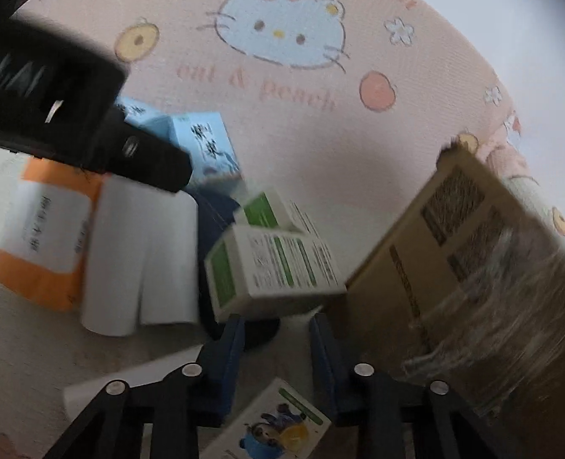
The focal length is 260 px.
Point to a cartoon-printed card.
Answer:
[264,444]

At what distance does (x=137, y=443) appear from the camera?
4.8 centimetres

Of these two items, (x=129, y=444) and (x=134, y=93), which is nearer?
(x=129, y=444)

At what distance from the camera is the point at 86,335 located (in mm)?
161

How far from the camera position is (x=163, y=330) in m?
0.195

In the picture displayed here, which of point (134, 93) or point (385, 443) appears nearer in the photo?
point (385, 443)

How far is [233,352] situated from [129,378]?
0.383ft

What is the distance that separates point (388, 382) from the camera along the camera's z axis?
6.8 centimetres

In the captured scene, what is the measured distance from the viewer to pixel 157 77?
285 millimetres

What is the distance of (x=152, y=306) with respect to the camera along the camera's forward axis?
0.587 feet

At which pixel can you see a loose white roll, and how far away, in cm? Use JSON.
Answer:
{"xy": [154, 370], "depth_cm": 14.7}

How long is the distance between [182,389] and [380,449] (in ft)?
0.193

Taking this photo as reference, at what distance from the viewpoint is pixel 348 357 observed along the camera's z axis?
0.086m

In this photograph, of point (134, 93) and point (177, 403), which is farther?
point (134, 93)

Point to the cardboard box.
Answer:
(483,272)

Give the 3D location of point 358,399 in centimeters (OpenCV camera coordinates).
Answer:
(2.5, 5.3, 6.6)

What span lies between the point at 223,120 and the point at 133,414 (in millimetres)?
343

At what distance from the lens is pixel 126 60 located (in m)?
0.249

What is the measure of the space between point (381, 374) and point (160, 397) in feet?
0.232

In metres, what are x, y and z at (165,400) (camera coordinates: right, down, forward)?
(-0.034, 0.049, 0.057)
